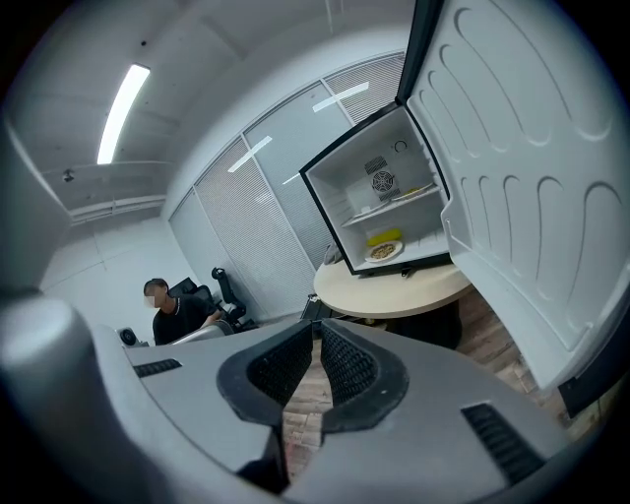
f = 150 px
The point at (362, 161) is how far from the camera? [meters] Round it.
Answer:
0.5 metres
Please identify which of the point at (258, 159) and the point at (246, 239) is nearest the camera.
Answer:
the point at (258, 159)
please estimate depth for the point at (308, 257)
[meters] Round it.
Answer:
1.7 metres
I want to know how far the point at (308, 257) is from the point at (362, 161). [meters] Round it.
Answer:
1.3 metres
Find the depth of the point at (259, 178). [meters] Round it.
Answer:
1.5 metres
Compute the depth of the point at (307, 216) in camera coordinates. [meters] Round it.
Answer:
1.5 metres
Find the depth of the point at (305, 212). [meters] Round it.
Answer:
1.5 metres
